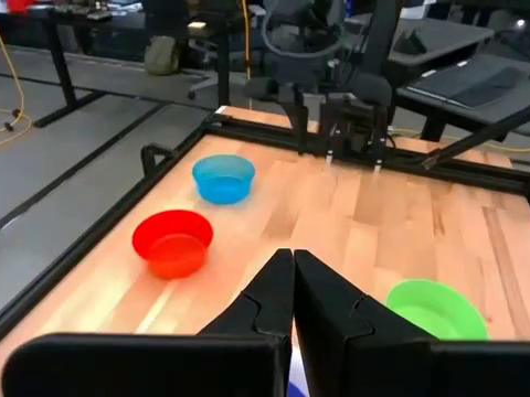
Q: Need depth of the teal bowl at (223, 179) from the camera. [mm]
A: 697 mm
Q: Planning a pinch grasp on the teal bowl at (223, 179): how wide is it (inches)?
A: 4.3 in
